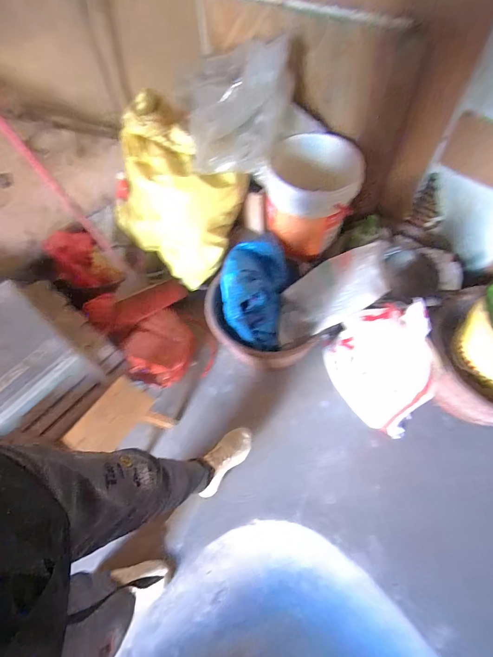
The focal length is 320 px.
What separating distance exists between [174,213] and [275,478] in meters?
0.970

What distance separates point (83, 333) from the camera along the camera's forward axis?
114.8 cm

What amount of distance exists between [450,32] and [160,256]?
1.115m

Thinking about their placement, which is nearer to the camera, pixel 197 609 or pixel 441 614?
pixel 441 614

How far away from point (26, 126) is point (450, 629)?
1913 millimetres

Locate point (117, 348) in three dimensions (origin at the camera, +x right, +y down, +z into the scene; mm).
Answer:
(-466, 71, 1175)

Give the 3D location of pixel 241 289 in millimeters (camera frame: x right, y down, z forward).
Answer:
(-17, -122, 1015)

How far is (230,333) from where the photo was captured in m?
1.161

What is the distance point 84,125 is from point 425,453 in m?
1.658

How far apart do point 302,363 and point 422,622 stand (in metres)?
0.787

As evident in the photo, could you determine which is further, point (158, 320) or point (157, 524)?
point (158, 320)

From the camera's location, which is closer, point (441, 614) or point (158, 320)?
point (441, 614)

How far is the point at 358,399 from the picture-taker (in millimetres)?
1029

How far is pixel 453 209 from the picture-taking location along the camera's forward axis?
114.0cm

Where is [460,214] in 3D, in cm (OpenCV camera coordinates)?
(75.2, -40.3, 114.3)

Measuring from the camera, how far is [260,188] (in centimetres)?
124.2

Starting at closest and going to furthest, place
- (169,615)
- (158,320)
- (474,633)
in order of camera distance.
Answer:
(474,633)
(169,615)
(158,320)

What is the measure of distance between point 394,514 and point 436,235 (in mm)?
978

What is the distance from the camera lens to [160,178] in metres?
1.037

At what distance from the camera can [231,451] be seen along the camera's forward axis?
0.998 metres

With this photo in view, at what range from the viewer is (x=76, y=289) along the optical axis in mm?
1218

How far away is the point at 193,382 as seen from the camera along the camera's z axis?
4.123 ft

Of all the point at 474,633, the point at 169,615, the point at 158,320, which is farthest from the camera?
the point at 158,320
